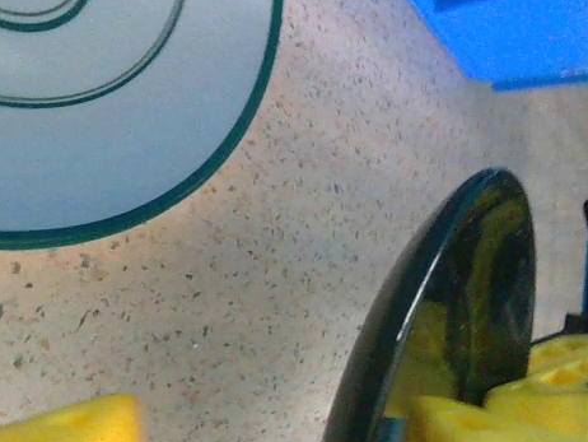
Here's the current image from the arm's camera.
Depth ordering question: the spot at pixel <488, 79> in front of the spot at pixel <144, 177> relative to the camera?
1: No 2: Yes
1
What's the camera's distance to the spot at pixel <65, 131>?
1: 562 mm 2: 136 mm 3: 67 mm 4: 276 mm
2
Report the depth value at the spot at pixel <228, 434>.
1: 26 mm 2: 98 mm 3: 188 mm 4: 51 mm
3
